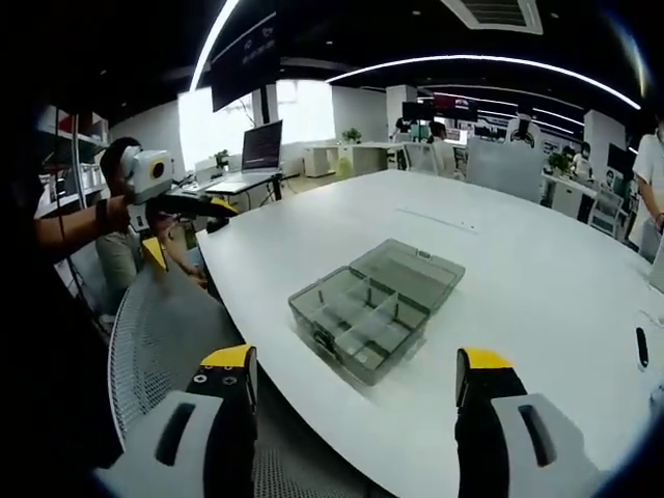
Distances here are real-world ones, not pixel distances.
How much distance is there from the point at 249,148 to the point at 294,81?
460.6 centimetres

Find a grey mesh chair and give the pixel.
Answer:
(156, 331)

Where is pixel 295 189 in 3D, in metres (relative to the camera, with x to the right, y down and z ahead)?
(-1.029, -1.232, 3.981)

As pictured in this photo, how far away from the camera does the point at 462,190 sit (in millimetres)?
908

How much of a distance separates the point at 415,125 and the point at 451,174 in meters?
2.34

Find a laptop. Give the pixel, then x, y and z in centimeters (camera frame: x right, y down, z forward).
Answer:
(259, 150), at (-43.4, -50.0, 92.0)

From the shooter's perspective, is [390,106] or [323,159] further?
[390,106]

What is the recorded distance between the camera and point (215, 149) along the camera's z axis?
3.27 meters

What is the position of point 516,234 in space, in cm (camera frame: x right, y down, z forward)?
(49.4, -5.5, 51.0)

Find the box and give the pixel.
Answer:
(377, 305)

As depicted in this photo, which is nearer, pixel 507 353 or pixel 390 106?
pixel 507 353

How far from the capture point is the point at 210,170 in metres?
2.12

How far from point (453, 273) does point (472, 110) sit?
127.04 inches

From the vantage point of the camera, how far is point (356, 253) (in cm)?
48.3

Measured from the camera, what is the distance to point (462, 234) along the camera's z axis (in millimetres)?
526

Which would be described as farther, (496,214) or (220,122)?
(220,122)

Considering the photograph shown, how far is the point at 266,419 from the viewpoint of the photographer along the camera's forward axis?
18.7cm

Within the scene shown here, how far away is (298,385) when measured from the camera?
22.8 cm

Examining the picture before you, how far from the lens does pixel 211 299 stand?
334 mm

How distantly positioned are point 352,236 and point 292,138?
15.919 ft
